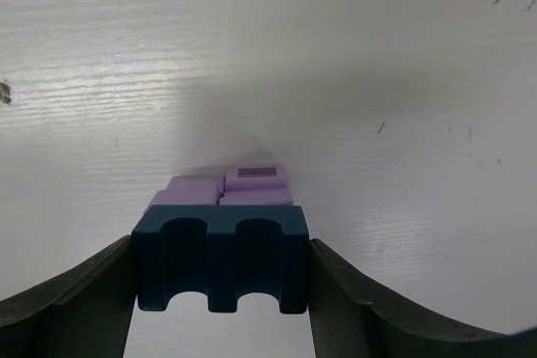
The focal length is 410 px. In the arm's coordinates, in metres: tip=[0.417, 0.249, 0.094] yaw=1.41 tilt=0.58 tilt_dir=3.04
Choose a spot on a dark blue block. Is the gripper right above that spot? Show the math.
Dark blue block: pixel (222, 252)
Spot straight below the gripper: (221, 247)
Offset right in the image ≈ 0.002 m
Offset up in the image ≈ 0.004 m
Image right, in the arm's axes = (cos(yaw), sin(yaw)) = (cos(1.41), sin(1.41)) = (0.160, 0.987)
Image up, in the arm's axes = (-sin(yaw), cos(yaw)) = (-0.987, 0.160)
Move = offset right × image right + offset up × image up = 0.002 × (0.160, 0.987) + 0.004 × (-0.987, 0.160) = (-0.004, 0.003) m
Goal = tip + move = (0.417, 0.249) + (-0.004, 0.003) = (0.413, 0.252) m
Distance to move = √((-0.004)² + 0.003²) = 0.005 m
Lined up (within 0.02 m)? 0.005 < 0.02, so yes
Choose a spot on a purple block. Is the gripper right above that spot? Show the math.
Purple block: pixel (256, 197)
Spot straight below the gripper: (221, 247)
Offset right in the image ≈ 0.014 m
Offset up in the image ≈ 0.010 m
Image right, in the arm's axes = (cos(yaw), sin(yaw)) = (cos(1.41), sin(1.41)) = (0.160, 0.987)
Image up, in the arm's axes = (-sin(yaw), cos(yaw)) = (-0.987, 0.160)
Move = offset right × image right + offset up × image up = 0.014 × (0.160, 0.987) + 0.010 × (-0.987, 0.160) = (-0.008, 0.015) m
Goal = tip + move = (0.417, 0.249) + (-0.008, 0.015) = (0.409, 0.264) m
Distance to move = √((-0.008)² + 0.015²) = 0.017 m
Lined up (within 0.02 m)? 0.017 < 0.02, so yes
